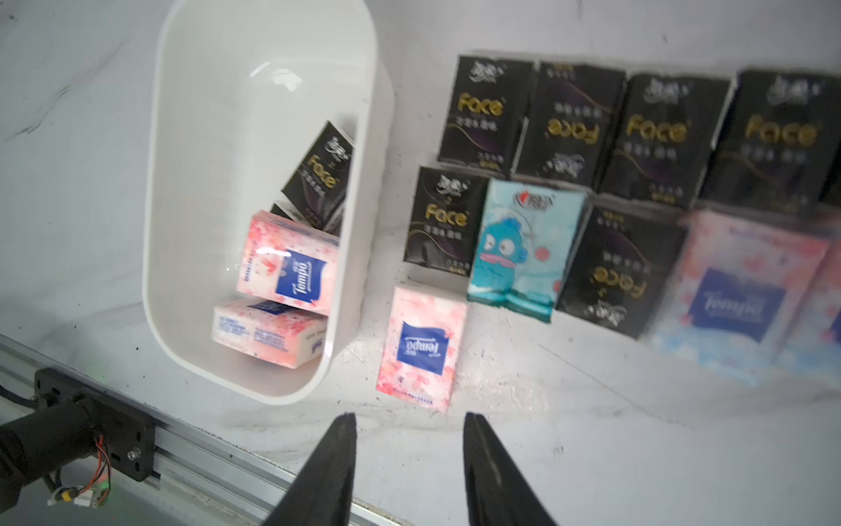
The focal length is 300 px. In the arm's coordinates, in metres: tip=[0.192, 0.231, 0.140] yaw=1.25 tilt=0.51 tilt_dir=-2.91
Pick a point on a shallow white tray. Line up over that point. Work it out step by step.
Shallow white tray: pixel (155, 183)
Spot straight below the gripper: (455, 342)
Gap right in the image ≈ -0.203 m
Gap up in the image ≈ 0.098 m
Image right, in the arm's axes = (cos(yaw), sin(yaw)) = (cos(1.25), sin(1.25)) = (0.315, 0.949)
Image up, in the arm's axes = (-sin(yaw), cos(yaw)) = (-0.949, 0.315)
Move = gap right × image right + gap up × image up = -0.203 × (0.315, 0.949) + 0.098 × (-0.949, 0.315) = (-0.157, -0.162) m
Goal = tip + move = (0.192, 0.231) + (-0.157, -0.162) = (0.035, 0.069) m
Distance to move = √((-0.157)² + (-0.162)²) = 0.226 m
Lined up before the move (within 0.02 m)? 0.226 ≥ 0.02, so no
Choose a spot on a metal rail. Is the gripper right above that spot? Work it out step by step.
Metal rail: pixel (203, 451)
Spot straight below the gripper: (455, 342)
Gap right in the image ≈ -0.261 m
Gap up in the image ≈ -0.137 m
Image right, in the arm's axes = (cos(yaw), sin(yaw)) = (cos(1.25), sin(1.25)) = (0.315, 0.949)
Image up, in the arm's axes = (-sin(yaw), cos(yaw)) = (-0.949, 0.315)
Move = gap right × image right + gap up × image up = -0.261 × (0.315, 0.949) + (-0.137) × (-0.949, 0.315) = (0.048, -0.291) m
Goal = tip + move = (0.192, 0.231) + (0.048, -0.291) = (0.240, -0.060) m
Distance to move = √(0.048² + (-0.291)²) = 0.295 m
Lined up (within 0.02 m)? 0.295 ≥ 0.02, so no
